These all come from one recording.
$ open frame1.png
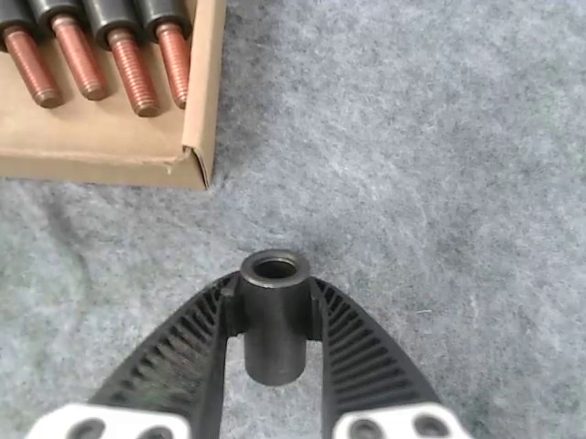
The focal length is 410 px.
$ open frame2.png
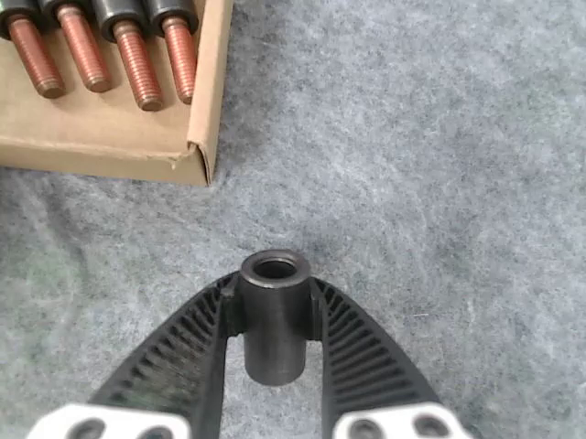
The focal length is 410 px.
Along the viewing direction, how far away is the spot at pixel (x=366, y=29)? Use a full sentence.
Along the camera's viewing axis, the spot at pixel (x=366, y=29) is 18.8 centimeters out.
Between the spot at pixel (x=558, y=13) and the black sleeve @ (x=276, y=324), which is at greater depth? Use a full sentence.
When the spot at pixel (x=558, y=13) and the black sleeve @ (x=276, y=324) are compared by camera distance, the farther is the spot at pixel (x=558, y=13).
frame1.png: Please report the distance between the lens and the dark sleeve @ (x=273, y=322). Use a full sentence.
The z-distance from the camera to the dark sleeve @ (x=273, y=322) is 11.6 centimeters.
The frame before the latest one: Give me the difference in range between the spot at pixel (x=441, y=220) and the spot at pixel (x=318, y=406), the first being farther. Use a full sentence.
The depth offset of the spot at pixel (x=441, y=220) relative to the spot at pixel (x=318, y=406) is 2.2 centimeters.
